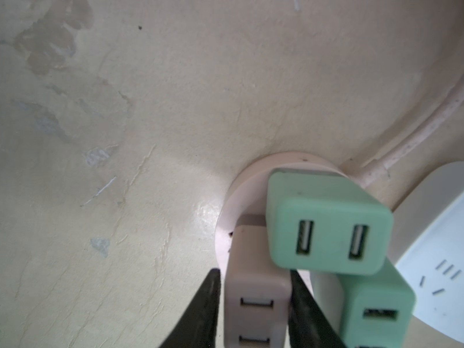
Which direction would be a mistaken instruction for sliding from the white square power strip located at (462, 249) over to the teal plug located at (365, 306) in this image, left or right?
[A] right [B] left
A
With the photo rotated by one half turn, is the white square power strip located at (462, 249) to the left or right of the teal plug located at (365, 306)?
[A] right [B] left
B
Moving the teal plug located at (365, 306) and the white square power strip located at (462, 249) only sideways so that one eclipses the other as seen from the camera, which does the eclipsing, the teal plug located at (365, 306) or the white square power strip located at (462, 249)?
[A] the teal plug [B] the white square power strip
A
To stretch a string straight from the camera to one object, which needs the shorter string, the white square power strip located at (462, 249) or the teal plug located at (365, 306)?
[A] the teal plug [B] the white square power strip
A
